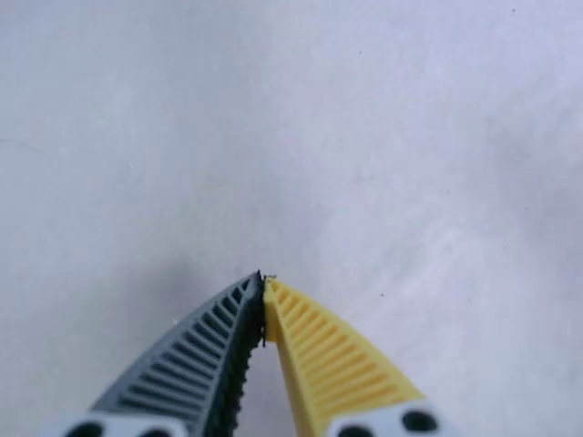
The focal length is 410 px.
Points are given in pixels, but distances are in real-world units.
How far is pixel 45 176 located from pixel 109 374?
0.284 ft

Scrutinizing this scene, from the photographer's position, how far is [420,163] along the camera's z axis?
0.163 meters

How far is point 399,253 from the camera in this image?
156 mm

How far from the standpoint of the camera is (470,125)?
0.165m

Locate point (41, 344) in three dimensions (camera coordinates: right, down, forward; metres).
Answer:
(-0.097, 0.047, 0.159)

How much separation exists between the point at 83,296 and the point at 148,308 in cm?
2.7

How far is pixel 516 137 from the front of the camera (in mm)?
162

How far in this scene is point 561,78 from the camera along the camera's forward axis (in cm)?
16.6

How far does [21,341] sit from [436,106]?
189 mm

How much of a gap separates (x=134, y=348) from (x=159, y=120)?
0.093 m

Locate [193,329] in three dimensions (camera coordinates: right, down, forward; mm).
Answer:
(-25, 27, 102)

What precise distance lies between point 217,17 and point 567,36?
0.490ft

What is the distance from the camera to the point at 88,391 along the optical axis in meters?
0.153

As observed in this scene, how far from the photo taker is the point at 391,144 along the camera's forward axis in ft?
0.544

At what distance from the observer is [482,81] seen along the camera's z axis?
0.169 m

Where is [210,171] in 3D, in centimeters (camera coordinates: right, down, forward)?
(-3.4, -2.1, 16.9)

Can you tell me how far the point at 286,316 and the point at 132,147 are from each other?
108mm

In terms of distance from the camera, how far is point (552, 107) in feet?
0.536
